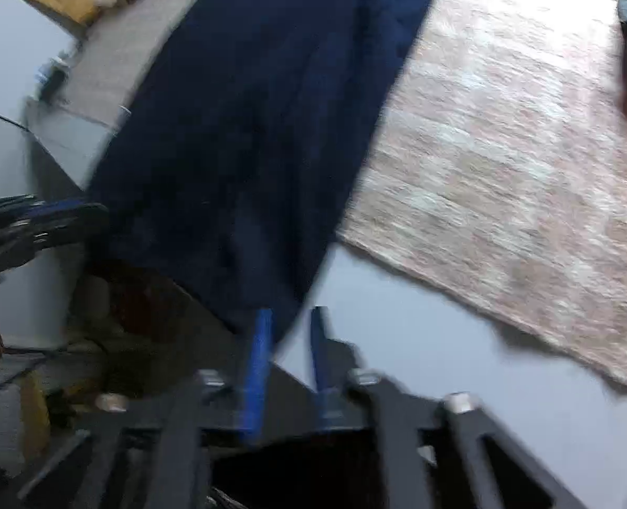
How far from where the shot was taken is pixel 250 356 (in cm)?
8.8

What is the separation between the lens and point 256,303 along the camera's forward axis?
160mm

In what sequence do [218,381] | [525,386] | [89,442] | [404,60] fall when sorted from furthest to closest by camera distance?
[404,60]
[525,386]
[218,381]
[89,442]

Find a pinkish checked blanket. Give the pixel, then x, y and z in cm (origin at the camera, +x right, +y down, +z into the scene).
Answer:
(511, 175), at (9.6, -3.6, 13.0)

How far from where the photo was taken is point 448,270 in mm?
137

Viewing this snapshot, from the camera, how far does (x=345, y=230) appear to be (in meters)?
0.161

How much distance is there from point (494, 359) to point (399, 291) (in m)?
0.056

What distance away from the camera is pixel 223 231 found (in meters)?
0.179

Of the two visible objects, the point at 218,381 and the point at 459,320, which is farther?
the point at 459,320

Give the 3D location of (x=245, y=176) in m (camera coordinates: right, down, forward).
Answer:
(-0.040, -0.046, 0.183)

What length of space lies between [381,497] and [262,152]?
176 millimetres

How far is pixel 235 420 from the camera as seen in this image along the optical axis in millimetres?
65

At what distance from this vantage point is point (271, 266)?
16.6cm

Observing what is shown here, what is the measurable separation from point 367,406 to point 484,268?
92 mm

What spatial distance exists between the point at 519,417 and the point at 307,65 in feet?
0.744

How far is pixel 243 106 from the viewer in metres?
0.185

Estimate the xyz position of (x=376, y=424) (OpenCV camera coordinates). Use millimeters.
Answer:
(14, 37, 63)
